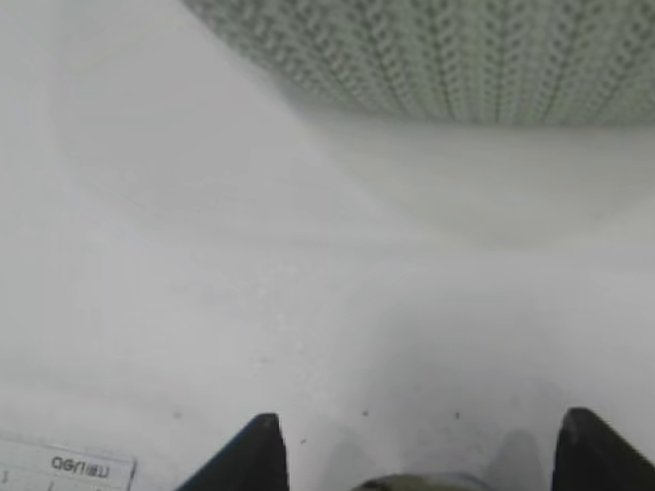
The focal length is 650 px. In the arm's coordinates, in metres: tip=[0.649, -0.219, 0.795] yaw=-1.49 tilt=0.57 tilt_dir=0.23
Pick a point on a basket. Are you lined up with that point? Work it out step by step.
Basket: at (513, 60)
Where the gripper would land: (422, 424)
Gap right in the picture ≈ 0.019 m
Gap up in the picture ≈ 0.061 m
Picture right, in the arm's axes = (cos(yaw), sin(yaw)) = (cos(-1.49), sin(-1.49)) = (0.081, -0.997)
Picture up, in the arm's axes = (-sin(yaw), cos(yaw)) = (0.997, 0.081)
Move = gap right × picture right + gap up × picture up = 0.019 × (0.081, -0.997) + 0.061 × (0.997, 0.081) = (0.062, -0.014) m
Goal = tip + move = (0.649, -0.219) + (0.062, -0.014) = (0.711, -0.233) m
Distance to move = √(0.062² + (-0.014)²) = 0.064 m
Lined up (within 0.02 m)? 0.064 ≥ 0.02, so no
